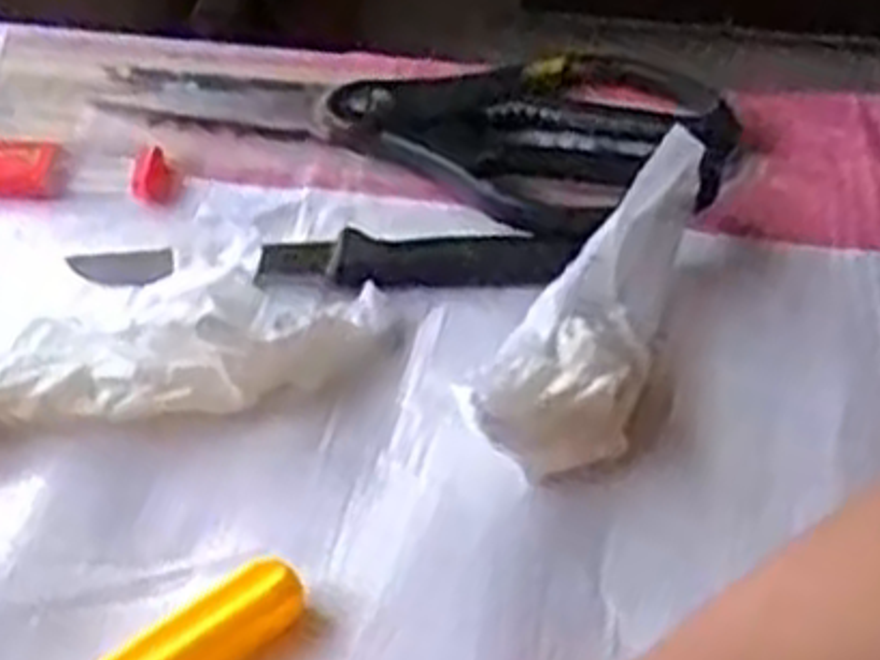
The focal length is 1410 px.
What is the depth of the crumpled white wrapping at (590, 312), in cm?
40.0
